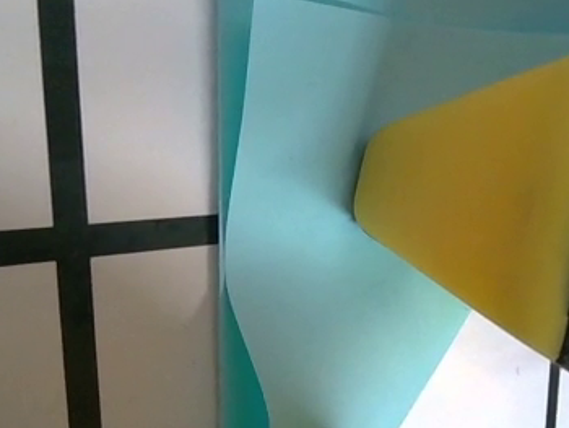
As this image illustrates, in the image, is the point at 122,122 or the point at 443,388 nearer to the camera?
the point at 122,122

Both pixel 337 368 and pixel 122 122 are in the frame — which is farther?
pixel 337 368

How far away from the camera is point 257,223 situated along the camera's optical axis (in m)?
0.09

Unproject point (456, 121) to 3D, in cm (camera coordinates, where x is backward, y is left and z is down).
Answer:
(-8.1, -2.2, -1.2)

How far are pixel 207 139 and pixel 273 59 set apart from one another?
15 mm

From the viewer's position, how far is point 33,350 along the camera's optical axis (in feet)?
0.25

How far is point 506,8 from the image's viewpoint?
0.377 ft

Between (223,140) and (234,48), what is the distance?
0.040ft

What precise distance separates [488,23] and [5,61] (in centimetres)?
7.9

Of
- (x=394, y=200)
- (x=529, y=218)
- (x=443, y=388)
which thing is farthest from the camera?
(x=443, y=388)

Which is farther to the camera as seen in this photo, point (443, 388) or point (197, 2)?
point (443, 388)

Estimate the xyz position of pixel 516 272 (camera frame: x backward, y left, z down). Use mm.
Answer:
(-69, -25, 6)

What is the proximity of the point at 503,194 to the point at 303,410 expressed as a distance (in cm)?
4.7

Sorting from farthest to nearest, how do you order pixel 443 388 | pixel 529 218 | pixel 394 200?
pixel 443 388, pixel 394 200, pixel 529 218

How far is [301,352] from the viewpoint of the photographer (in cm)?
9.7

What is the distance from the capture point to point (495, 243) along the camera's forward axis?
0.07m

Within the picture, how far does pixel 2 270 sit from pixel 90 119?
2.0 cm

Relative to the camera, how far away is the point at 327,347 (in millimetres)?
100

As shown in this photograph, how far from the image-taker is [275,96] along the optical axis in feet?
0.30

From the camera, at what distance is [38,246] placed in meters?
0.07

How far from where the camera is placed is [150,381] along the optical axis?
8.4 centimetres

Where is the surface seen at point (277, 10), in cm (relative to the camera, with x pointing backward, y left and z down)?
(-9.0, 0.1, -2.7)

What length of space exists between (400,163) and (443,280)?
1.9 cm
